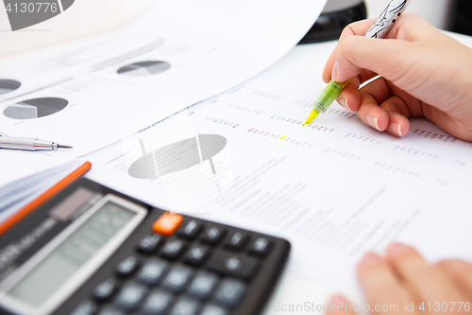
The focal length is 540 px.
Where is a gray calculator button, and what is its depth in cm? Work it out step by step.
Pixel: (130, 296)
Endpoints: (117, 307), (143, 286)
Span in the image = √((143 - 117)² + (307 - 286)²) = 33 px
Actual span ≈ 1.2 cm
Distance = focal length · actual span / span in the image = 540 · 1.2 / 33 = 19.6 cm
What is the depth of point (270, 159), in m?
0.257
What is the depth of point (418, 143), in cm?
26.7
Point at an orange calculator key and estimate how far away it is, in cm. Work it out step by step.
Pixel: (167, 223)
Endpoints: (153, 230), (182, 217)
Span in the image = √((182 - 153)² + (230 - 217)²) = 32 px
Actual span ≈ 1.2 cm
Distance = focal length · actual span / span in the image = 540 · 1.2 / 32 = 20.2 cm
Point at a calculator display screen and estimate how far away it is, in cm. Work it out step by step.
Pixel: (71, 254)
Endpoints: (20, 300), (126, 208)
Span in the image = √((126 - 20)² + (300 - 208)²) = 140 px
Actual span ≈ 5.1 cm
Distance = focal length · actual span / span in the image = 540 · 5.1 / 140 = 19.7 cm
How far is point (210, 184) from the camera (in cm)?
24.1
